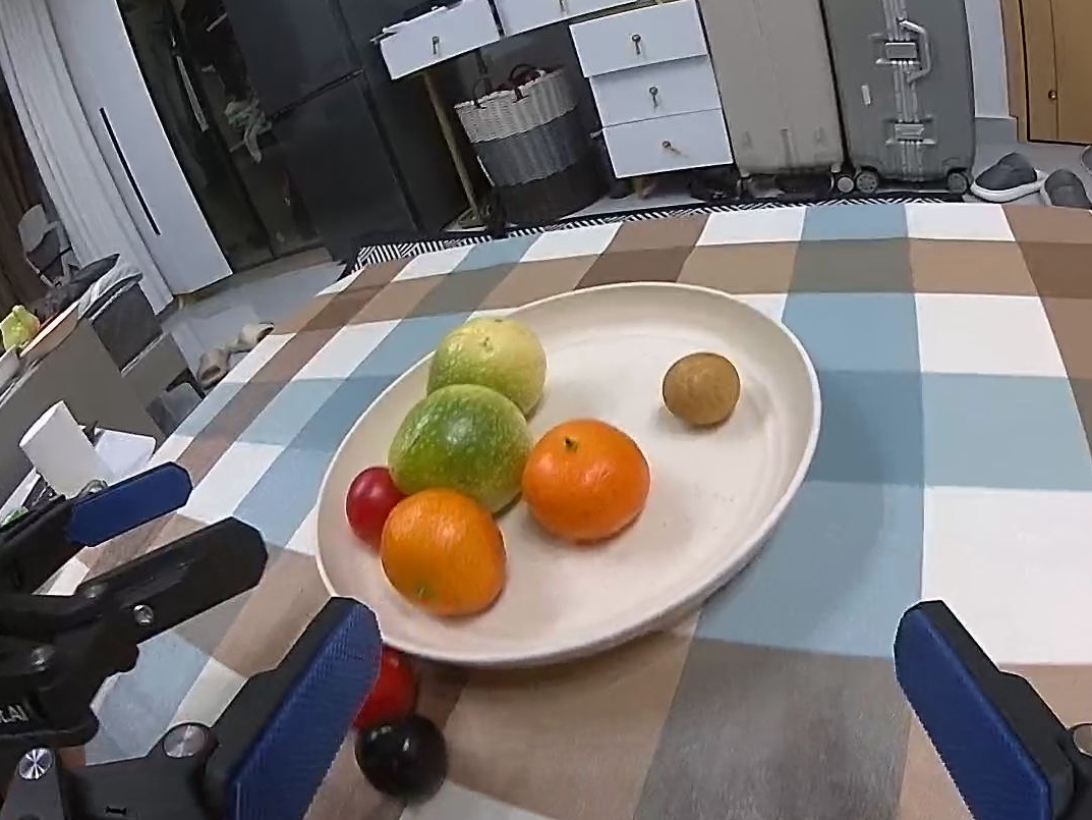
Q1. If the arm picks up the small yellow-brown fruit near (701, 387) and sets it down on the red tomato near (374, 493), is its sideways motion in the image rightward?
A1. No.

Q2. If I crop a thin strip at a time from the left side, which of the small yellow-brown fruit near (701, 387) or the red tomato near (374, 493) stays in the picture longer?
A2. The small yellow-brown fruit.

